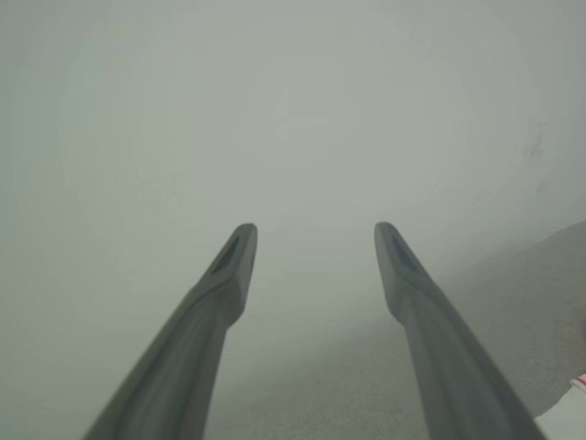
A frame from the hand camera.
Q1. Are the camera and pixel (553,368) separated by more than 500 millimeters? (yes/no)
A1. No

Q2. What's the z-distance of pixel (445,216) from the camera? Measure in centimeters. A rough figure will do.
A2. Around 57 centimeters.

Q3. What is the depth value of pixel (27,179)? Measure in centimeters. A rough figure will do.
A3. Depth: 39 centimeters.

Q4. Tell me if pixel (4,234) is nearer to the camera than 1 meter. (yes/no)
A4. Yes

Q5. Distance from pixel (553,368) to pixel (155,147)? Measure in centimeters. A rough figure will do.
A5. Looks like 53 centimeters.

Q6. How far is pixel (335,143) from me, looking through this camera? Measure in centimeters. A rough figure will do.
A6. 48 centimeters from the camera.

